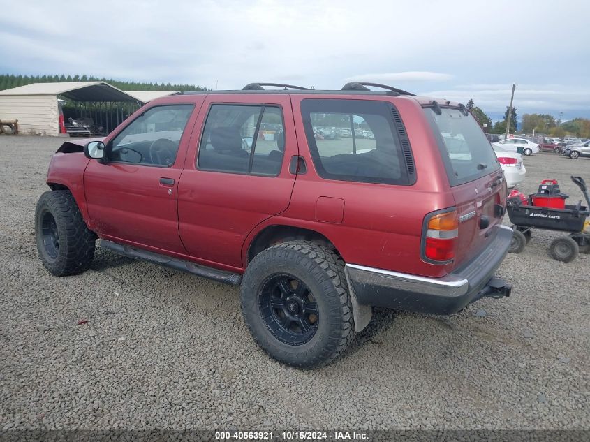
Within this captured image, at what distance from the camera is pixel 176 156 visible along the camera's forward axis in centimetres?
382

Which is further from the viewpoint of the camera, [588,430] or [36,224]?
[36,224]

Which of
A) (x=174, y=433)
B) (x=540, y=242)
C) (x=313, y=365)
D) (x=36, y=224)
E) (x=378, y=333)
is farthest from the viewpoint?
(x=540, y=242)

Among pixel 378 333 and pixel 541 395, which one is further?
pixel 378 333

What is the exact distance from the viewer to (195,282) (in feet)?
15.5

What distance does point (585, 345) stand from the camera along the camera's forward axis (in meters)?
3.71

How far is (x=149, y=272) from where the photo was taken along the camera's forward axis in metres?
4.95

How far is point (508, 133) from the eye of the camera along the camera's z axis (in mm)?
54719

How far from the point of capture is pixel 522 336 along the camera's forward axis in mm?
3828

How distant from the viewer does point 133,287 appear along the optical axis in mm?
4547

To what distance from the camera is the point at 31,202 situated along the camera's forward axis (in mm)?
8586

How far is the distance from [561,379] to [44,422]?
10.9ft

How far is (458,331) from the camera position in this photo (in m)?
3.89

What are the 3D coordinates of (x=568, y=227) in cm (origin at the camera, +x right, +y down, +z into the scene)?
(358, 8, 606)

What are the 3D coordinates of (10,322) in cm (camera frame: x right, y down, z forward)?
(-228, 82, 371)

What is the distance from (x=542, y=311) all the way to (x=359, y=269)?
2440 millimetres

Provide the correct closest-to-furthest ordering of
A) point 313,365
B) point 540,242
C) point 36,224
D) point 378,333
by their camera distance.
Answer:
point 313,365 < point 378,333 < point 36,224 < point 540,242

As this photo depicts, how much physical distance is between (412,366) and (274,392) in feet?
3.43

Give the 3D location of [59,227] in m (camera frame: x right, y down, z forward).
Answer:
(-2.34, 0.07, 4.59)

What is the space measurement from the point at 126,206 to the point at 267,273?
1.69 meters

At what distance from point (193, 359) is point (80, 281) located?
1979 mm

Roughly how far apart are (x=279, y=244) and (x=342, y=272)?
52 centimetres
